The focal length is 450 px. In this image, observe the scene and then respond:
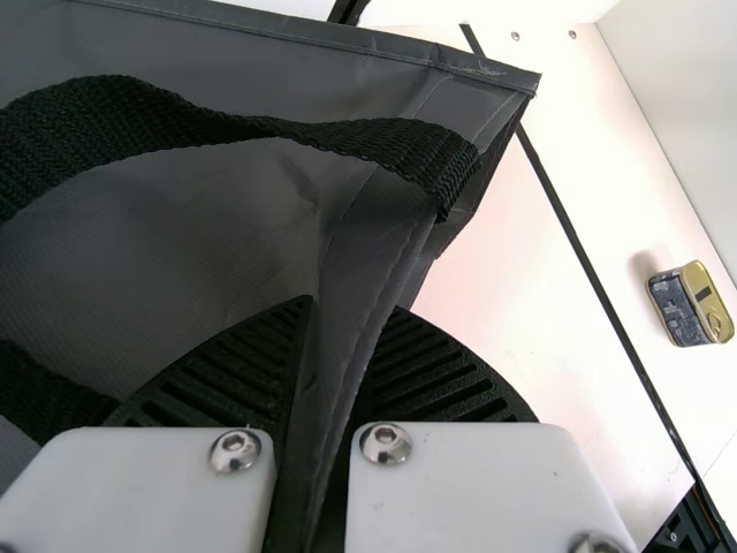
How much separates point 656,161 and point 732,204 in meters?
0.116

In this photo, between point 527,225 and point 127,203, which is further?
point 527,225

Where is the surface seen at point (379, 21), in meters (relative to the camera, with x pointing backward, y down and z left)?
(-0.478, -0.266, -0.012)

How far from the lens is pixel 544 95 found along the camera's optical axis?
587 mm

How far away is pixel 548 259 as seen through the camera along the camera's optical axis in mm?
495

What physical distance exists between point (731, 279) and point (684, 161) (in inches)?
7.43

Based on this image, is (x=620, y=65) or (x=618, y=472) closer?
(x=618, y=472)

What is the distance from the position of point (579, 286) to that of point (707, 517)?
285 mm

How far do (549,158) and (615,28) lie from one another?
321 millimetres

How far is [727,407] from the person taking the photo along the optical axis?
1.853 ft

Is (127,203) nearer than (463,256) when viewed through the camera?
Yes

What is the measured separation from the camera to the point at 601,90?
2.158 ft

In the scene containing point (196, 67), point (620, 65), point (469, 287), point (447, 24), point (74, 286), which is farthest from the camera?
point (620, 65)

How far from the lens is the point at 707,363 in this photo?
575mm

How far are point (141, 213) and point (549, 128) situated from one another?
51.5 centimetres

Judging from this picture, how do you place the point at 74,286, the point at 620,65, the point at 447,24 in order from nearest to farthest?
the point at 74,286
the point at 447,24
the point at 620,65

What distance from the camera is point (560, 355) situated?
0.460 meters

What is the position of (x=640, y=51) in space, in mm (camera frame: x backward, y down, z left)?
(-675, -331, -414)

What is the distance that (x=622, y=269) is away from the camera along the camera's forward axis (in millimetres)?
551

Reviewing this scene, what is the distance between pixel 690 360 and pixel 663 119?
364mm

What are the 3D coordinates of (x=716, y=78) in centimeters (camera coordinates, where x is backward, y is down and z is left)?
(-61.4, -26.2, -48.0)

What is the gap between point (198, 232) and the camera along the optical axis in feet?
0.719

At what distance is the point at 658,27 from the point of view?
2.130 feet
